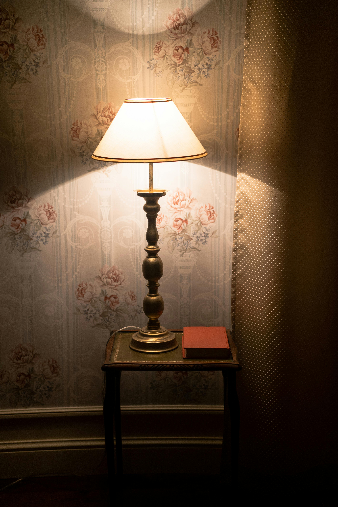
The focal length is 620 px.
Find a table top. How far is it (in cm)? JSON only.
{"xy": [161, 359], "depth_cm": 163.8}
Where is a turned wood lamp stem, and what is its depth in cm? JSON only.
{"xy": [152, 276], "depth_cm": 168.7}
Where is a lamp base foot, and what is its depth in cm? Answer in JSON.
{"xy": [153, 340], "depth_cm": 168.6}
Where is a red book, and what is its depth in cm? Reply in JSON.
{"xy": [205, 342], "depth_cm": 165.7}
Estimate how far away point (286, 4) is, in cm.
156.5
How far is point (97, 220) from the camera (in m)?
1.848
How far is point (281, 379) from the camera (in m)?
1.718
